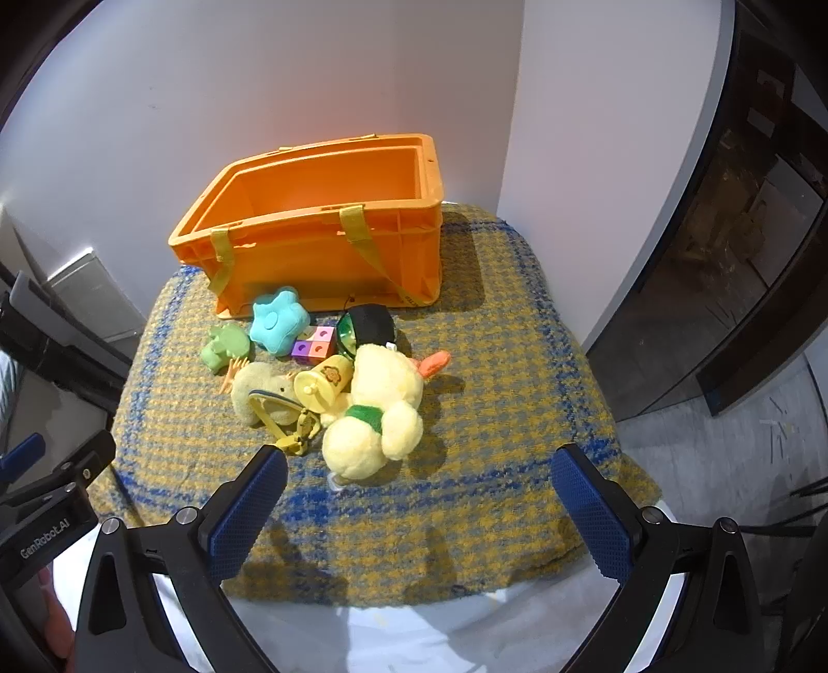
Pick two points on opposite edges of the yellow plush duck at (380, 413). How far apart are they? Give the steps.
True size ~ 11.3 cm
Edge pixels: (356, 479), (403, 354)
Size in pixels = sqrt((403 - 356)**2 + (479 - 354)**2) = 134 px
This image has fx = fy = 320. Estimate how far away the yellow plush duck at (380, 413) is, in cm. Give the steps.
Distance = focal length * true size / size in pixels = 320 * 11.3 / 134 = 27.0 cm
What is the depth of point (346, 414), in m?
0.25
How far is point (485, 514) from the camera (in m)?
0.25
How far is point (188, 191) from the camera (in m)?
0.41
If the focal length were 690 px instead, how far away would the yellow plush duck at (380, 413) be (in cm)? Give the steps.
Distance = focal length * true size / size in pixels = 690 * 11.3 / 134 = 58.2 cm
